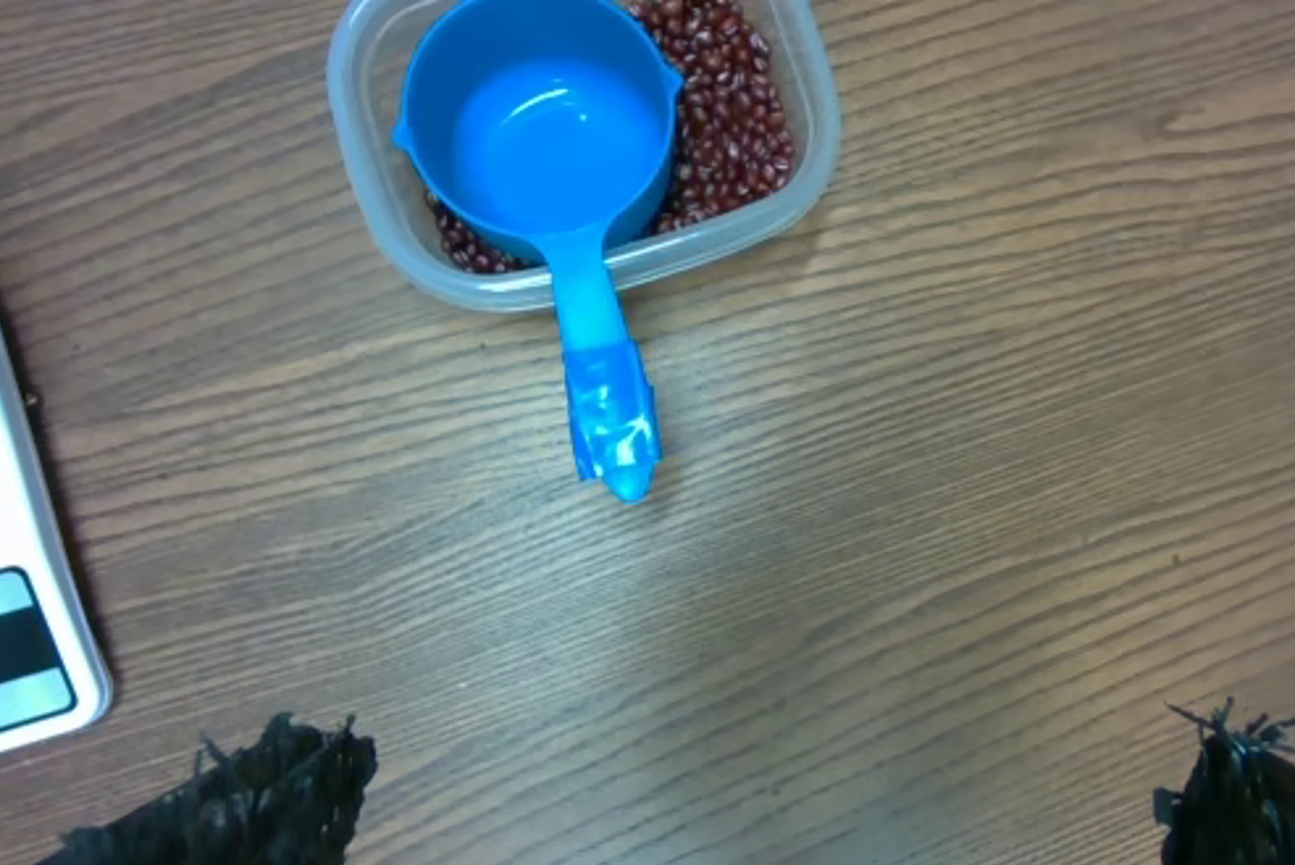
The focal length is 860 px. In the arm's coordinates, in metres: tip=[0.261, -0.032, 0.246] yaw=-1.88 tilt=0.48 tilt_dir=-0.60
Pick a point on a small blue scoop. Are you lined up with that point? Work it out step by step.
Small blue scoop: at (542, 82)
Going straight down, the gripper lands at: (686, 572)
Offset right in the picture ≈ -0.056 m
Offset up in the picture ≈ 0.187 m
Picture right, in the arm's axes = (cos(yaw), sin(yaw)) = (cos(-1.88), sin(-1.88)) = (-0.304, -0.953)
Picture up, in the arm's axes = (-sin(yaw), cos(yaw)) = (0.953, -0.304)
Move = offset right · picture right + offset up · picture up = -0.056 · (-0.304, -0.953) + 0.187 · (0.953, -0.304) = (0.195, -0.003) m
New position = tip + move = (0.261, -0.032) + (0.195, -0.003) = (0.456, -0.035) m
Distance to move = √(0.195² + (-0.003)²) = 0.195 m
Lined up (within 0.02 m)? 0.195 ≥ 0.02, so no
